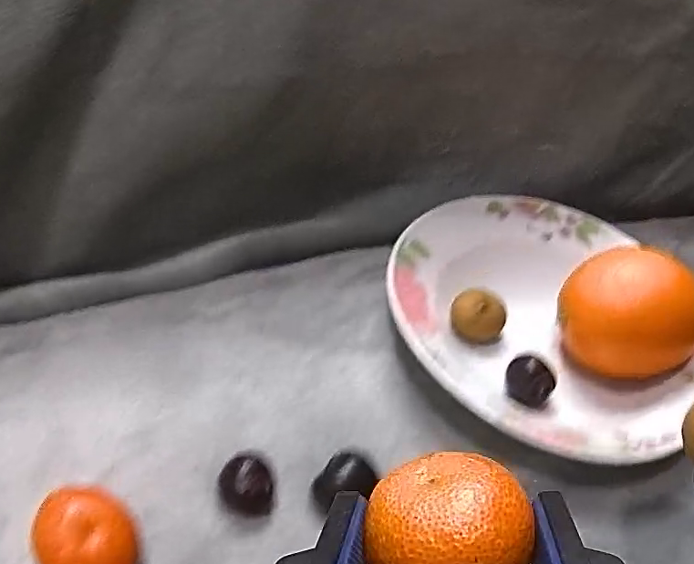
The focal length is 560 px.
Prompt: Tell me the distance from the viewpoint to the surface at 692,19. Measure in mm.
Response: It's about 279 millimetres away.

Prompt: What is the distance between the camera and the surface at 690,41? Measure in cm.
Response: It's about 29.1 centimetres away.

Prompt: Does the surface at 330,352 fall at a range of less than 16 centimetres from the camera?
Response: no

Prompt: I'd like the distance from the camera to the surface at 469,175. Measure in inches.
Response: About 13.0 inches from the camera.

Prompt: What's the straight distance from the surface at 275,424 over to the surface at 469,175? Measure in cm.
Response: Around 19.0 centimetres.

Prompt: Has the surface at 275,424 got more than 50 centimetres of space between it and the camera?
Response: no

